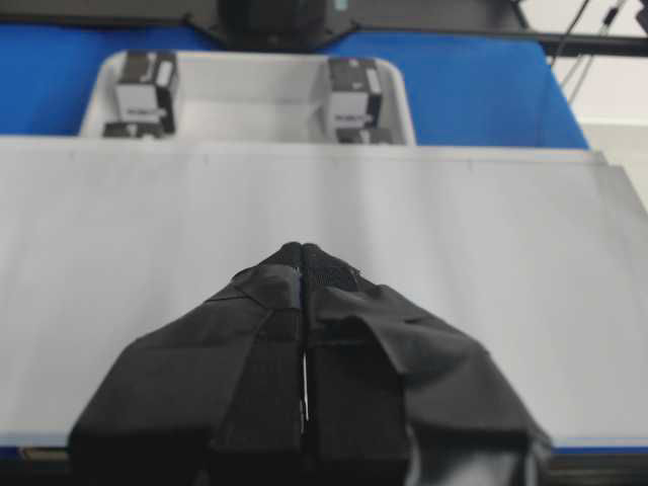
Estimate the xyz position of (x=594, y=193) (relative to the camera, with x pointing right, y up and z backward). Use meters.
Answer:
(0.206, 0.033, -0.468)

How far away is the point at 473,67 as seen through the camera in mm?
705

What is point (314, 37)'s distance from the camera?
703 millimetres

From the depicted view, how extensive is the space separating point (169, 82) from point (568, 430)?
427 millimetres

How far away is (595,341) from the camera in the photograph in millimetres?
383

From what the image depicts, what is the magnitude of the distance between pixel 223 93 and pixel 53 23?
0.23 m

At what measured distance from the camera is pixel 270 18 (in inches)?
27.40

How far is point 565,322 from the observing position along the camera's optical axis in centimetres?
39.1

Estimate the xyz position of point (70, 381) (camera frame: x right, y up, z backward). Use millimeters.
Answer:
(-130, -76, -346)

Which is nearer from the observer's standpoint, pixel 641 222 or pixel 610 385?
pixel 610 385

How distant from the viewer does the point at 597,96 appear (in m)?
1.81

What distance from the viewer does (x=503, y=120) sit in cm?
64.3

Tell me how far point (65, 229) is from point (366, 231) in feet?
0.64

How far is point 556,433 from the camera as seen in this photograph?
344mm

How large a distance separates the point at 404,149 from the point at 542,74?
30.7 cm

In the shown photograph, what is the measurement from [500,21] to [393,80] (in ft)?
0.82

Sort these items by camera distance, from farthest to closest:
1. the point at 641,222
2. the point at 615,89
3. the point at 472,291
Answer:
1. the point at 615,89
2. the point at 641,222
3. the point at 472,291

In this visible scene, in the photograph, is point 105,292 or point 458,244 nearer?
point 105,292

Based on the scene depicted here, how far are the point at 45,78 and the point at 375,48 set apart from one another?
13.77 inches

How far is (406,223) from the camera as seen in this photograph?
0.44m

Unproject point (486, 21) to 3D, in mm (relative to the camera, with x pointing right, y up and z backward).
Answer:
(211, 264, -778)

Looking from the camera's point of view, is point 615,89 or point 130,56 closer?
point 130,56

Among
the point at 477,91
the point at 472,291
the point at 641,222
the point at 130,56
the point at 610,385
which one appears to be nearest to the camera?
the point at 610,385
